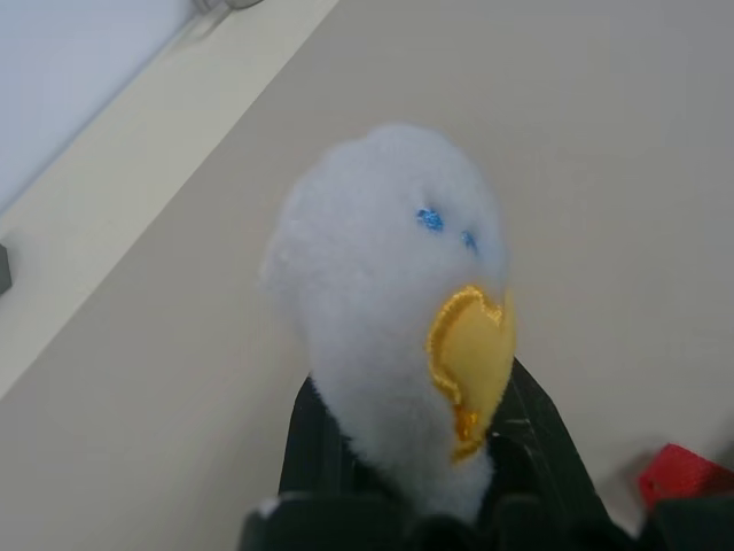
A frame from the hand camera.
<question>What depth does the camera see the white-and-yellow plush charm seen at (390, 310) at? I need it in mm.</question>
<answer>61 mm</answer>
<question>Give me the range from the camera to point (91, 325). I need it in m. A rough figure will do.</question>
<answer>0.29 m</answer>
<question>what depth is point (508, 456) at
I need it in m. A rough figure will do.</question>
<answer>0.06 m</answer>
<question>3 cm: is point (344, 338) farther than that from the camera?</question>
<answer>Yes</answer>
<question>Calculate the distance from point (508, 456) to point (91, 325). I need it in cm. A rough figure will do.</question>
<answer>30 cm</answer>
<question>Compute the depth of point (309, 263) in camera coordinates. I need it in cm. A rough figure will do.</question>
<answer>6 cm</answer>
